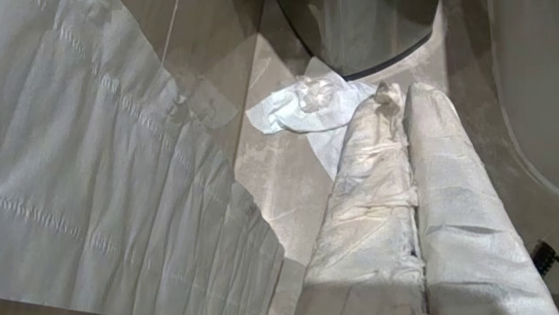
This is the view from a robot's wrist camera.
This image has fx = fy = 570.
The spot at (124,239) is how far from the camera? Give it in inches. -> 9.1in or so.
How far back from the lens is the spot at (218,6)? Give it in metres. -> It's 0.619m away.
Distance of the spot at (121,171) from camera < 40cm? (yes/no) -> yes
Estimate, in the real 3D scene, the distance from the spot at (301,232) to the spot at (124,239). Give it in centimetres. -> Roughly 49.1cm.
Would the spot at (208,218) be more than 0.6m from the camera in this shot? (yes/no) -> no
